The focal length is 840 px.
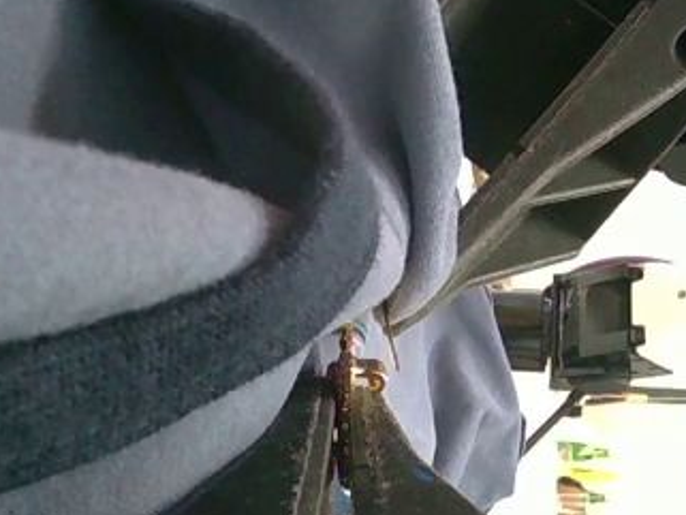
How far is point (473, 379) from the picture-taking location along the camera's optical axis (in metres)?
0.42

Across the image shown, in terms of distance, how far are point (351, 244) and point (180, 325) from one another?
0.03 meters

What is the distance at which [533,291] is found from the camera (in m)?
0.64

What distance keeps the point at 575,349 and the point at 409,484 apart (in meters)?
0.54

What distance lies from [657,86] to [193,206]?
4.91 inches

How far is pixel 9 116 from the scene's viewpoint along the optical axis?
0.09m

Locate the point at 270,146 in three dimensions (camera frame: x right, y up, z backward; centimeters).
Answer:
(-1.0, 1.5, -11.2)

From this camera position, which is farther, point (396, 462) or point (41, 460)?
point (396, 462)

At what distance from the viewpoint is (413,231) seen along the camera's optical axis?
0.15 meters

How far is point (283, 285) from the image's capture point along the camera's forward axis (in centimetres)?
8.2

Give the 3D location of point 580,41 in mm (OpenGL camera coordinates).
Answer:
(56, 50, -198)

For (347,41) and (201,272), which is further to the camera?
(347,41)

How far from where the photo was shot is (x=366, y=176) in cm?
9.9

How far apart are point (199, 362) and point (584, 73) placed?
0.14 metres

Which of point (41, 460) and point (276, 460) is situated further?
point (276, 460)

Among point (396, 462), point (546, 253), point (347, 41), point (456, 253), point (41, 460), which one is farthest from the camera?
point (546, 253)

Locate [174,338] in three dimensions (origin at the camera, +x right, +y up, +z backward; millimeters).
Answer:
(-15, -7, -74)

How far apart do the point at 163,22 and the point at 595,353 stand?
21.01 inches

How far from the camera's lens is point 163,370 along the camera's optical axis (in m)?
0.07

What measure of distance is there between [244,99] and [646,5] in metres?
0.12

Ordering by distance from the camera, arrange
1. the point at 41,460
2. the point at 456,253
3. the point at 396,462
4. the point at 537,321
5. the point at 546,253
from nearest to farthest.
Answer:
the point at 41,460 < the point at 396,462 < the point at 456,253 < the point at 546,253 < the point at 537,321

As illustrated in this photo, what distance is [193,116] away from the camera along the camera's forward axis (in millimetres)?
118

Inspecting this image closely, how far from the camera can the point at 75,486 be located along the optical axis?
93 millimetres
